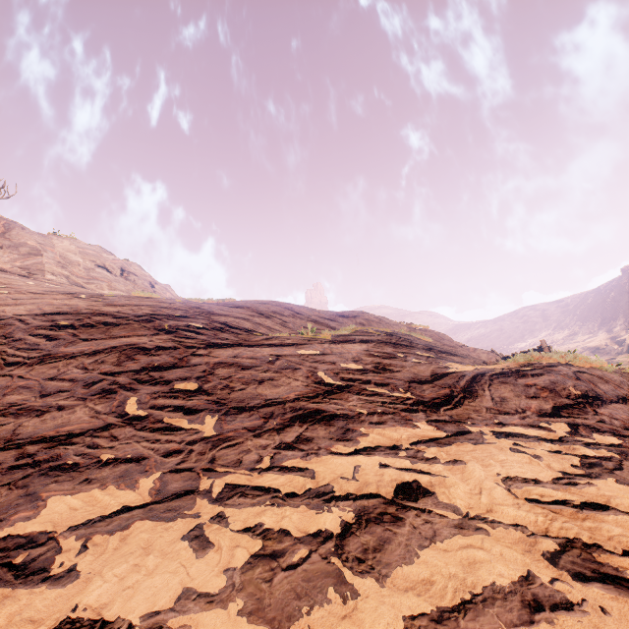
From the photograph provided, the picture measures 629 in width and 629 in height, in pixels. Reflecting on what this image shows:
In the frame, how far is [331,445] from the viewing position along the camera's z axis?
3373 mm

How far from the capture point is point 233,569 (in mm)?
1812

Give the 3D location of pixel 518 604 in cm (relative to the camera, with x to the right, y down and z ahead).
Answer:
(96, 137, 148)

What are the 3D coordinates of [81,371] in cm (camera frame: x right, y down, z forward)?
(-415, 101, 559)

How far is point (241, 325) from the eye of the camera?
9.87m

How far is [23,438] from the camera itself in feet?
12.1

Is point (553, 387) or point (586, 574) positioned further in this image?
point (553, 387)

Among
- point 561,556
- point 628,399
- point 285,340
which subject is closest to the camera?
point 561,556

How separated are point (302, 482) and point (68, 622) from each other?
1.60 meters

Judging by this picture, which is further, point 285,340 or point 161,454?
point 285,340

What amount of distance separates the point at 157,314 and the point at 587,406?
968 centimetres

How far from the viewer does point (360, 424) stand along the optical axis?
12.9 feet

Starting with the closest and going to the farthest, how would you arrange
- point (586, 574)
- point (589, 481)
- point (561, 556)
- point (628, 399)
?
point (586, 574) → point (561, 556) → point (589, 481) → point (628, 399)

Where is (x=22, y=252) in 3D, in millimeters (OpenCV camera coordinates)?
(-21005, -4483, 22594)

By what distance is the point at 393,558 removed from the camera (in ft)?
5.98

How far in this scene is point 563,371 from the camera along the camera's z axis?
515 centimetres

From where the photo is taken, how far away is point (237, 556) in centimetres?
191

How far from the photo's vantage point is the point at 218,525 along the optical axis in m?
2.20

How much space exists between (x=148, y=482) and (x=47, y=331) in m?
6.49

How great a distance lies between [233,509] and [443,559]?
1466 mm

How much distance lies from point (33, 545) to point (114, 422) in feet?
6.63

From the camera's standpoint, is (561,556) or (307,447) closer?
(561,556)

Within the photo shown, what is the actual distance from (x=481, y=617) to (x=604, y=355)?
86.1 meters
